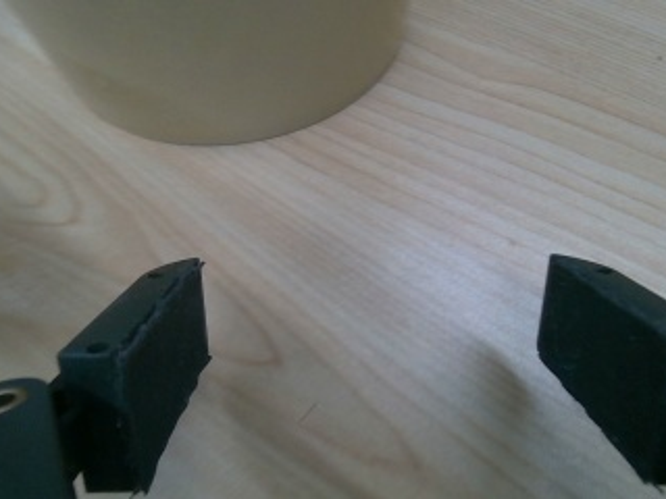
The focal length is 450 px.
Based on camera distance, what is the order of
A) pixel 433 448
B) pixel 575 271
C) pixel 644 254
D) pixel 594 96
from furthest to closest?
pixel 594 96 > pixel 644 254 > pixel 433 448 > pixel 575 271

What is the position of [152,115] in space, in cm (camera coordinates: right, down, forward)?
(-5.4, -4.1, 13.6)

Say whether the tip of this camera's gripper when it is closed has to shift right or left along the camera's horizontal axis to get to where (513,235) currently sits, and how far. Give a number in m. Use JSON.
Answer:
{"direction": "right", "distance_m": 0.042}

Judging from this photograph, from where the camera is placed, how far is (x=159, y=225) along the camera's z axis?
0.133 m

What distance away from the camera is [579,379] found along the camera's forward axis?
7.9 cm

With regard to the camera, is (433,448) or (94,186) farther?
(94,186)

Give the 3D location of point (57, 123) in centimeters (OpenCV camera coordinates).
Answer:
(-9.4, -4.3, 15.4)

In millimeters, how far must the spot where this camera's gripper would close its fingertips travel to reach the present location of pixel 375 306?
11

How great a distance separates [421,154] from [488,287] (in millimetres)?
48

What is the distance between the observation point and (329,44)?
0.419 ft

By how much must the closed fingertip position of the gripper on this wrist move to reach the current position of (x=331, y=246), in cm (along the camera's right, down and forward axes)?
(-0.9, -0.7, 1.5)

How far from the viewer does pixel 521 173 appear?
0.453 ft

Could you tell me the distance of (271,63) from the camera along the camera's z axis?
12.3 cm

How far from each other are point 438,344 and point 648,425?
52 mm

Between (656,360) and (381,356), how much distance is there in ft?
0.199

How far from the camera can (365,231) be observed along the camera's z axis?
5.11 inches

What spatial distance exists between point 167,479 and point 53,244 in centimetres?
7.5

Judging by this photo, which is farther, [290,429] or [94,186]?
[94,186]

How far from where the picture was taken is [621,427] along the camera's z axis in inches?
2.76

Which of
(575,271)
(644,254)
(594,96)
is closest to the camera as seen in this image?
(575,271)

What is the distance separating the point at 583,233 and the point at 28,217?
16.3cm

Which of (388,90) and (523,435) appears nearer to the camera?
(523,435)

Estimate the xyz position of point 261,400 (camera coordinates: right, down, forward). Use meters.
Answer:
(-0.017, 0.036, 0.108)

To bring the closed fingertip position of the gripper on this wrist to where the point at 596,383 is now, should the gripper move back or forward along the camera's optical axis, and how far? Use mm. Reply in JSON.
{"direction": "back", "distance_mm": 37}

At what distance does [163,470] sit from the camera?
101 millimetres

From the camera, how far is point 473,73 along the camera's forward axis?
0.160 metres

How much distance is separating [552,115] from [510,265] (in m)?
0.061
